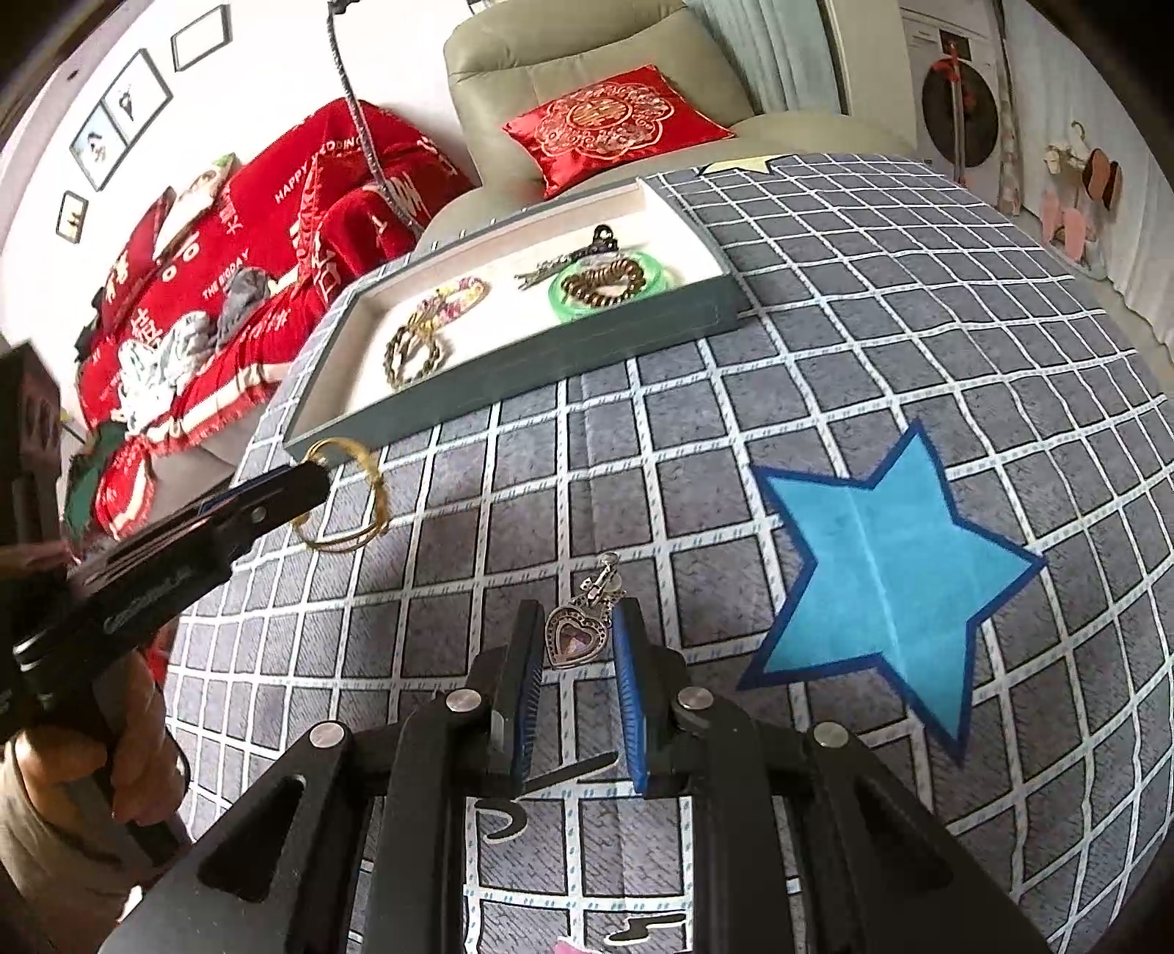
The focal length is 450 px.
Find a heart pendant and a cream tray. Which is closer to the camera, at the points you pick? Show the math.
Heart pendant: pixel (577, 637), depth ~ 12.7 cm
Cream tray: pixel (507, 346), depth ~ 21.6 cm
Compare the depths: 12.7 < 21.6
Closer to the camera: heart pendant
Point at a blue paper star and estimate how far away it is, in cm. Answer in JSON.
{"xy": [894, 591], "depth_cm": 12.7}
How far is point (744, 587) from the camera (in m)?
0.150
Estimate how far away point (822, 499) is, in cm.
15.6
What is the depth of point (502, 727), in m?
0.067
